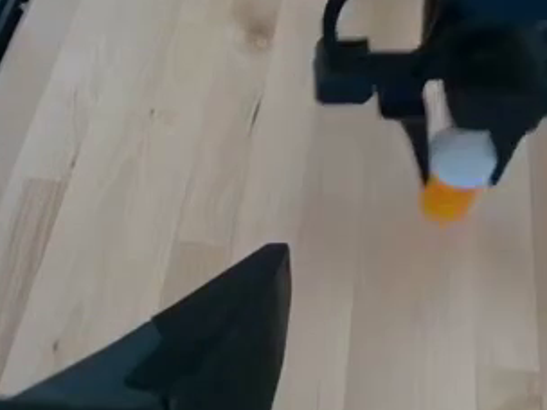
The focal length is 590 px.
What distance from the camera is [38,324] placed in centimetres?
46.2

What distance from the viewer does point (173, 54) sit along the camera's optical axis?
1.812 feet

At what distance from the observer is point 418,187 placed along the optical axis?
474 mm

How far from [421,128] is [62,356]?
30.1 centimetres

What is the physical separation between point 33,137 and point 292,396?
0.307 m

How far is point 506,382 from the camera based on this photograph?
40.5 centimetres

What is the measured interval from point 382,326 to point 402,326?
15 mm

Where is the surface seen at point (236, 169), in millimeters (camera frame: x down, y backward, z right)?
(-30, -497, -28)

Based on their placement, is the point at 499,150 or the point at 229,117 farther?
the point at 229,117

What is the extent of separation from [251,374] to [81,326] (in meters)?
0.401

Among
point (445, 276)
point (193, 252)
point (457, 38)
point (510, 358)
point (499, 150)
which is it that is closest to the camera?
point (457, 38)

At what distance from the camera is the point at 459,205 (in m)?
0.395

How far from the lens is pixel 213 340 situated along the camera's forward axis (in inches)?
2.80

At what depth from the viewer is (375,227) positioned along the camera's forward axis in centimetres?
46.4

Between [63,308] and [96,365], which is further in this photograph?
[63,308]

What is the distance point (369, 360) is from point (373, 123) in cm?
20.2

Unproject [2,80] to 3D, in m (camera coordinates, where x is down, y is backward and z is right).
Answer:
(-0.112, -0.558, -0.236)

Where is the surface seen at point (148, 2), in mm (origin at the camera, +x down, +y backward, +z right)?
(-197, -581, -118)

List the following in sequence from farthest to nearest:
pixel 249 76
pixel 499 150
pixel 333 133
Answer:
pixel 249 76, pixel 333 133, pixel 499 150

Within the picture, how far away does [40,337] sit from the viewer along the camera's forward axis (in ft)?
1.504

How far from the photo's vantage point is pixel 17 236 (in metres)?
0.494

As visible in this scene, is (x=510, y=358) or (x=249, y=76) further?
(x=249, y=76)

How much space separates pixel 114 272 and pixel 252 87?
19.4cm
